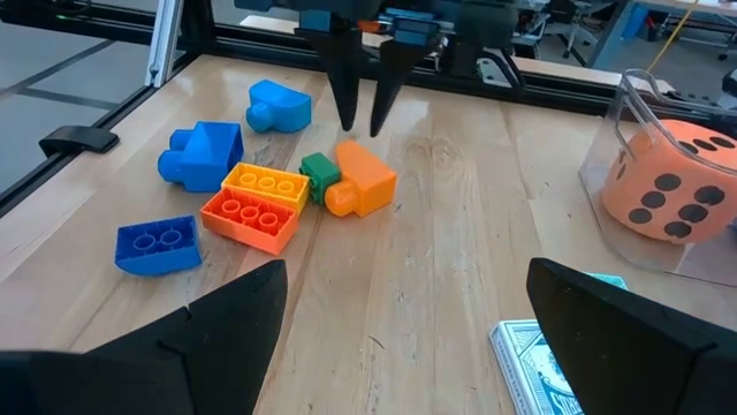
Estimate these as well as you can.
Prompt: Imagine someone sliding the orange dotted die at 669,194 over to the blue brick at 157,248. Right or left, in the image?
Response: left

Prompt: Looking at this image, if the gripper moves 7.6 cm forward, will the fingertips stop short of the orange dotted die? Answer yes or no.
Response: yes

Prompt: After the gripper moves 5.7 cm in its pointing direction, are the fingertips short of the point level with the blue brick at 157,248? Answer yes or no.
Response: yes

